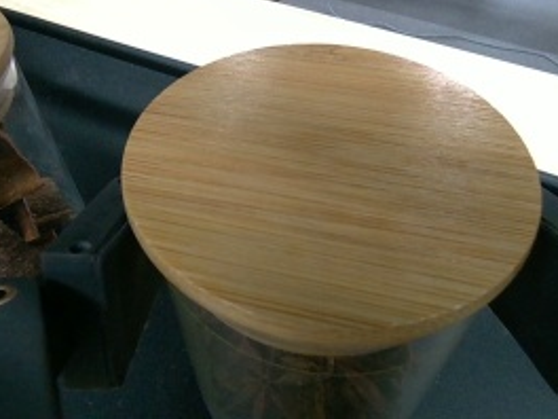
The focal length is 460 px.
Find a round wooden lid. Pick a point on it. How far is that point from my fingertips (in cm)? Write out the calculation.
Where the fingertips would meet: pixel (310, 192), depth ≈ 11.2 cm
Round wooden lid: pixel (332, 193), depth ≈ 6.0 cm
Forward = object depth - fingertip depth = 6.0 - 11.2 = -5.2 cm
Right of the fingertips ≈ -0.1 cm
Down from the fingertips ≈ -0.3 cm
Straight-line distance = sqrt(forward^2 + right^2 + down^2) = sqrt((-5.2)^2 + (-0.1)^2 + (-0.3)^2) = 5.2 cm
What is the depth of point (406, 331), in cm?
4.9
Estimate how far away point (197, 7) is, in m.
0.33
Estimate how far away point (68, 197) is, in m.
0.16
